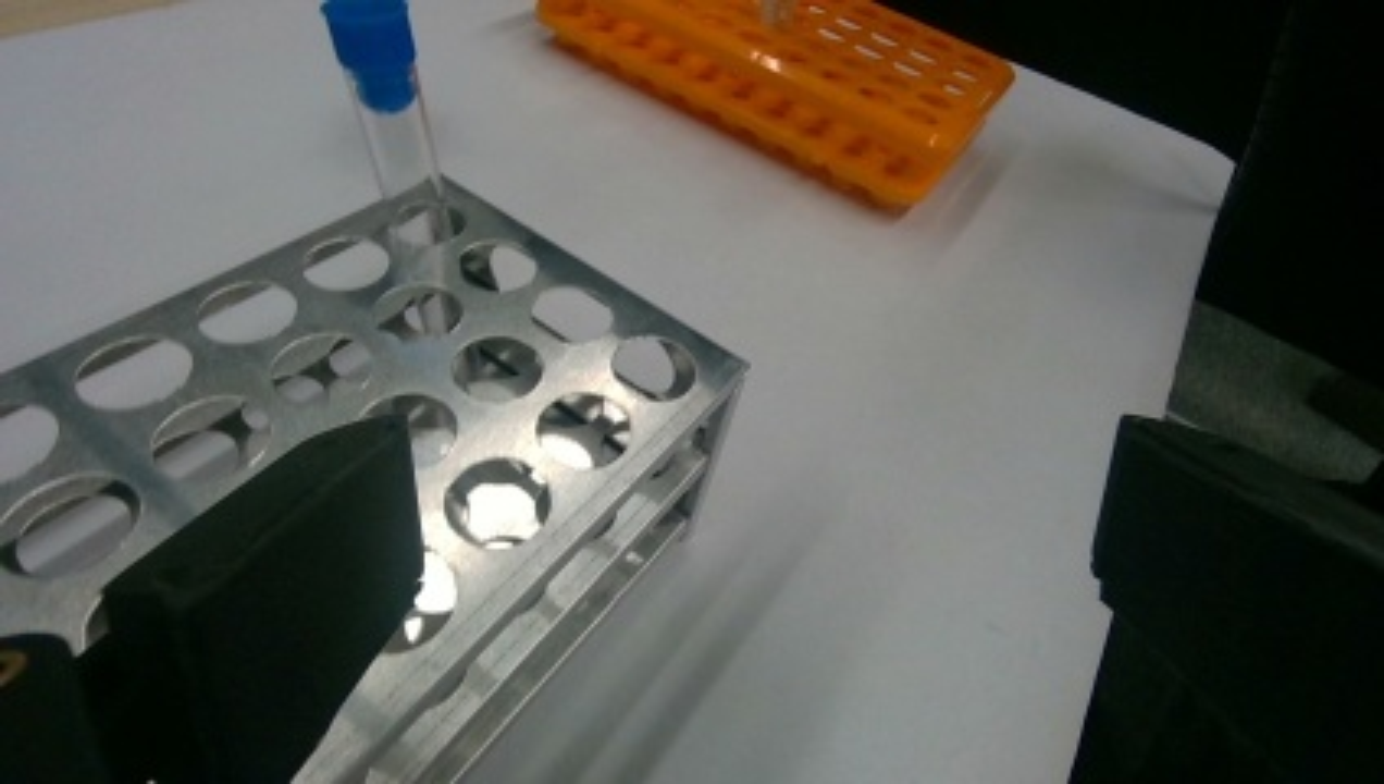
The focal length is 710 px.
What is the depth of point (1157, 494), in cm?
7.7
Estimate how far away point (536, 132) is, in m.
0.341
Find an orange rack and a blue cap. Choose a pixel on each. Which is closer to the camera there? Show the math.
Orange rack: pixel (847, 89), depth ~ 32.6 cm
Blue cap: pixel (386, 47), depth ~ 14.0 cm
Comparison: 14.0 < 32.6
Closer to the camera: blue cap
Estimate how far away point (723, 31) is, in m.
0.339
